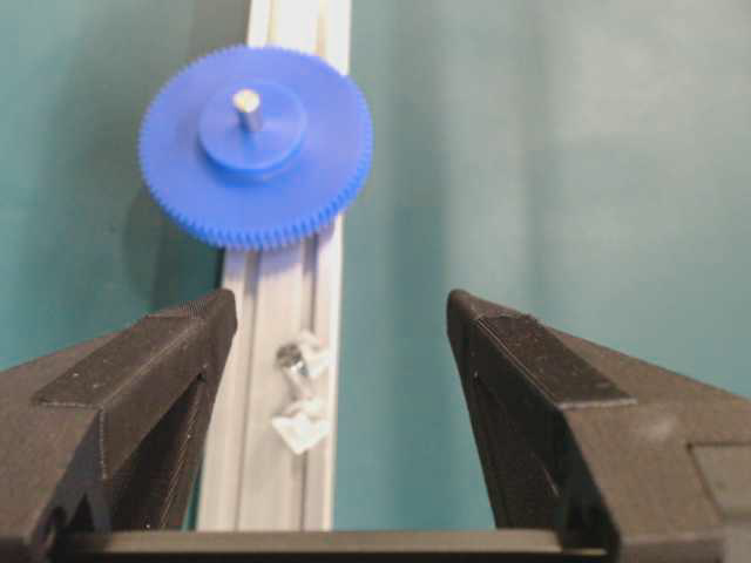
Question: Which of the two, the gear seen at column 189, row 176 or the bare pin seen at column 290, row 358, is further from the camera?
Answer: The gear

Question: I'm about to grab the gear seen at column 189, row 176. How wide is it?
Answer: 5in

